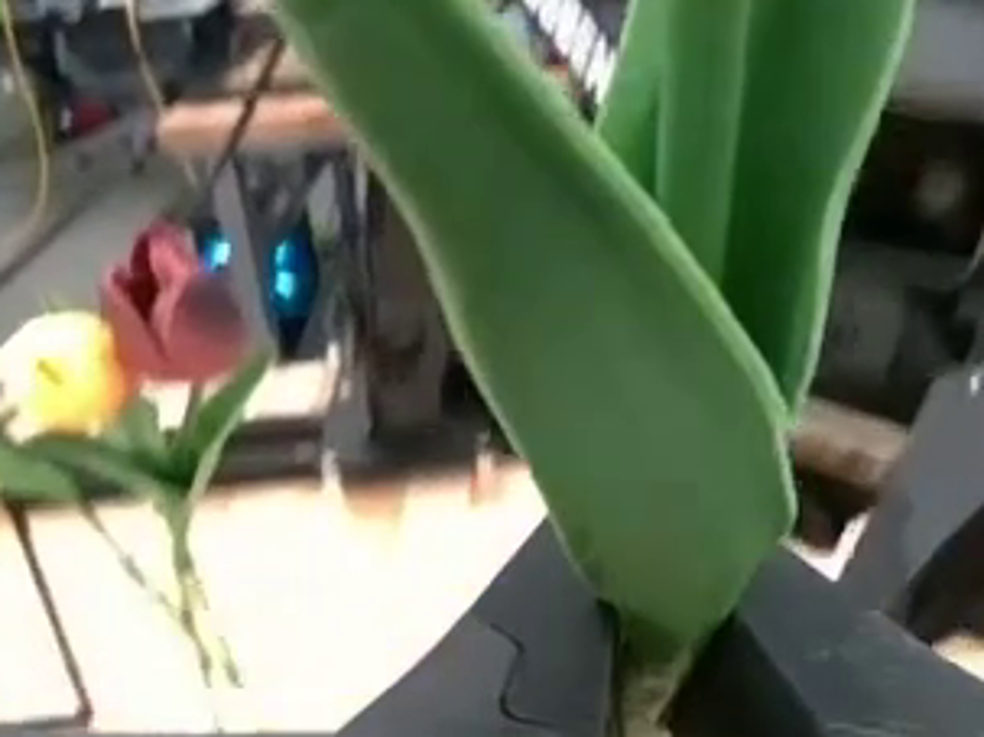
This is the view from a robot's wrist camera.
Prompt: Does the dark tulip located at (170, 310) fit in 0.07 m of space side to side? Reply YES or NO.
Response: YES

